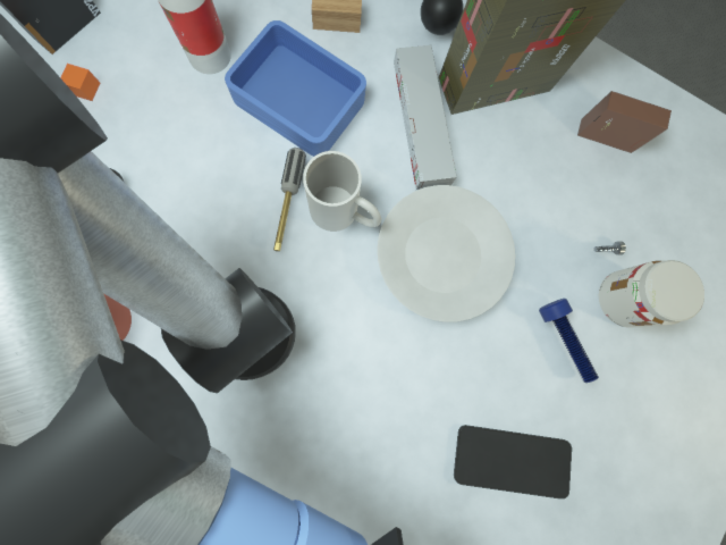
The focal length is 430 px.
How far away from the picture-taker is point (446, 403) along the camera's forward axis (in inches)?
22.01

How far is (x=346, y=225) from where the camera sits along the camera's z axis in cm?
57.9

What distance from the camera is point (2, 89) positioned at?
184mm

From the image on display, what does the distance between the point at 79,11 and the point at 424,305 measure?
621mm

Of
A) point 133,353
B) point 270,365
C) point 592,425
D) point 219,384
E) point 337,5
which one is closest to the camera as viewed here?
point 133,353

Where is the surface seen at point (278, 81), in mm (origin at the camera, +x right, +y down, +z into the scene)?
(-121, -273, 619)

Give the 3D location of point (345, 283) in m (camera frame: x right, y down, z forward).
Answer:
(-0.023, 0.014, 0.578)

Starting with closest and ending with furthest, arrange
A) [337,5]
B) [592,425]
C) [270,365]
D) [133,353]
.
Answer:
[133,353] < [270,365] < [592,425] < [337,5]

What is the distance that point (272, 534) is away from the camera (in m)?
0.258

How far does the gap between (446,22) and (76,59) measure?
52.2 cm

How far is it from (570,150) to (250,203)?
464 mm

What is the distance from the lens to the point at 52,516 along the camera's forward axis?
0.644 feet

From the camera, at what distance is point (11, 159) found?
0.201m

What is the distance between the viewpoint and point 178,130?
601 mm

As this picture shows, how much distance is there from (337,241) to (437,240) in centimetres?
13.6

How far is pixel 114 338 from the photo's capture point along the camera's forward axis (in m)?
0.234

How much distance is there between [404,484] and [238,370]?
0.266m

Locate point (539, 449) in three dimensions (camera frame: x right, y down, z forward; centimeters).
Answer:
(22.3, 22.3, 54.8)

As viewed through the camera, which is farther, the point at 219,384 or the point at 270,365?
the point at 270,365

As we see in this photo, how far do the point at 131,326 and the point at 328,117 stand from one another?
38.4 centimetres

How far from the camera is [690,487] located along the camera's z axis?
1.833 ft

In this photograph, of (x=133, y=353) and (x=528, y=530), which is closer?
(x=133, y=353)

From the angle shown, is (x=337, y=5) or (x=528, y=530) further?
(x=337, y=5)
